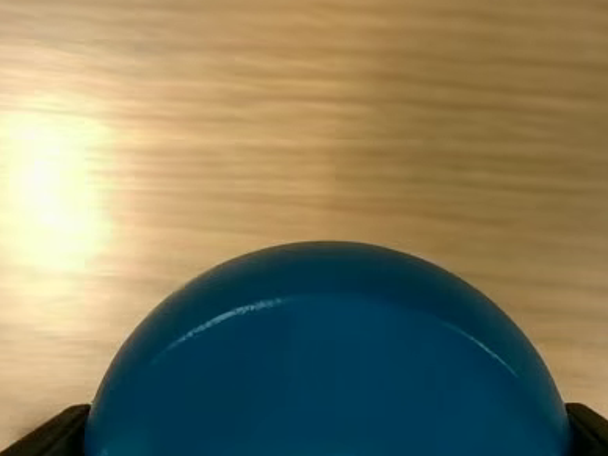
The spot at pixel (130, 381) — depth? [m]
0.075 metres
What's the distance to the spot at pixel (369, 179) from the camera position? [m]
0.160 metres
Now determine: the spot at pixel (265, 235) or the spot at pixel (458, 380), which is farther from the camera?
the spot at pixel (265, 235)
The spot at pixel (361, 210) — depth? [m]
0.164 metres
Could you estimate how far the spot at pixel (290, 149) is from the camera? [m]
0.159 metres
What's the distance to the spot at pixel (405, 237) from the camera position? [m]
0.166 metres
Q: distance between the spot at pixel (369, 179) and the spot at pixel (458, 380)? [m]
0.094 metres
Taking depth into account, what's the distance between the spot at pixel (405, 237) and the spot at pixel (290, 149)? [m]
0.039 metres
